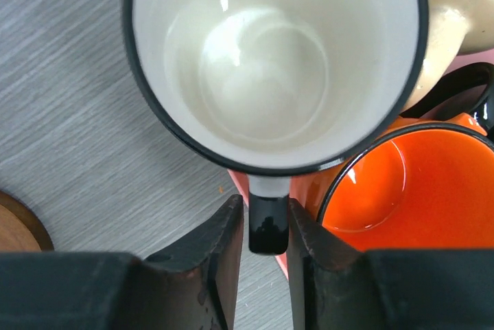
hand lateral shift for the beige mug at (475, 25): Right 3.2in.
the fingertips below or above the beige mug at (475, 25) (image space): Below.
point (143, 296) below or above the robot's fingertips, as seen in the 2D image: Below.
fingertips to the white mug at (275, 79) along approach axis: 1.5in.
